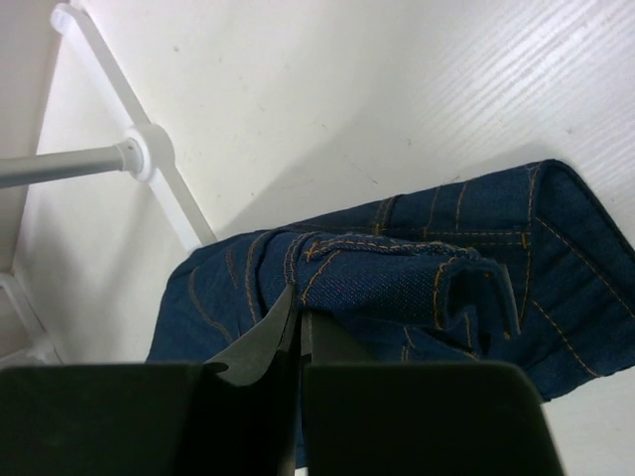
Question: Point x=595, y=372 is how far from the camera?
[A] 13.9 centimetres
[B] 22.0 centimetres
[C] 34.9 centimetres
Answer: B

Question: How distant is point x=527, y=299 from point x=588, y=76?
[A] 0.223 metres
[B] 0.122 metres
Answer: B

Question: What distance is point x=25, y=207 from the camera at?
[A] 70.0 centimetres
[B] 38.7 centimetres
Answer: A

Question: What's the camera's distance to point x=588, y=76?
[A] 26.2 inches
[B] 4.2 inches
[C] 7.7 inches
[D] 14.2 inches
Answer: C

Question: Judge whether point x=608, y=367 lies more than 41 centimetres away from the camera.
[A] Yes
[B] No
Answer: B

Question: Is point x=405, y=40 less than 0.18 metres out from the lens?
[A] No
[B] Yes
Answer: A

